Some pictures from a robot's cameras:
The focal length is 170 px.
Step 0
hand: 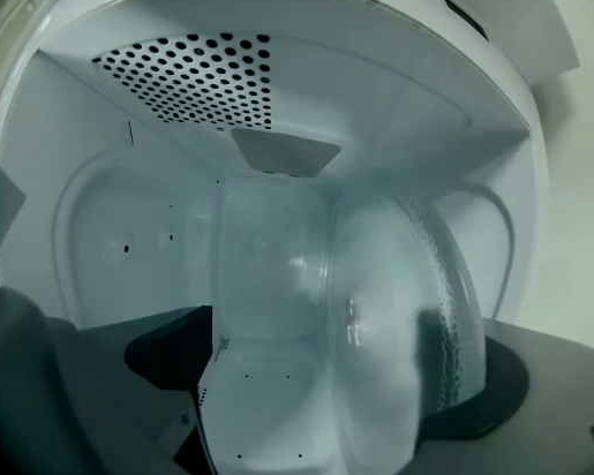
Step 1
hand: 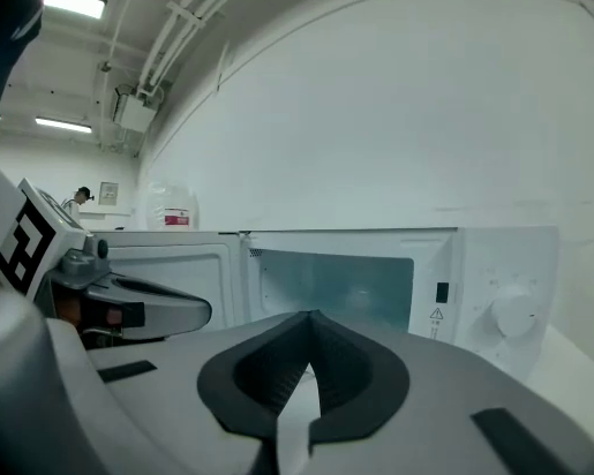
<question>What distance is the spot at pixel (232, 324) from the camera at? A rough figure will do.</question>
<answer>around 326 millimeters</answer>
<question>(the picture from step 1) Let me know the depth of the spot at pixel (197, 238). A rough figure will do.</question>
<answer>around 276 millimeters</answer>
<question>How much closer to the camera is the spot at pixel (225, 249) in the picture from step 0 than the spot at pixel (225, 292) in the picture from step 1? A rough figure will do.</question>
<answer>59 millimeters</answer>
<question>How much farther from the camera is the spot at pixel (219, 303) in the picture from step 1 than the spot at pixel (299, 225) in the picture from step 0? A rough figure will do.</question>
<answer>50 millimeters</answer>
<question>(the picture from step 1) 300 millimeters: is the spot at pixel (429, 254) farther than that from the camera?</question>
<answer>nope</answer>
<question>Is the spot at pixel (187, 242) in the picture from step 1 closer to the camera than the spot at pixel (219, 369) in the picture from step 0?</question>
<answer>nope</answer>
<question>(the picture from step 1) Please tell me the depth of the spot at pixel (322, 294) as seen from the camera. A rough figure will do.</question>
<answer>around 480 millimeters</answer>
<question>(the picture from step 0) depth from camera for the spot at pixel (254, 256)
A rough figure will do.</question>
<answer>around 262 millimeters</answer>
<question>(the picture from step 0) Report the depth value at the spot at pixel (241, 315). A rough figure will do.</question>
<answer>around 274 millimeters</answer>
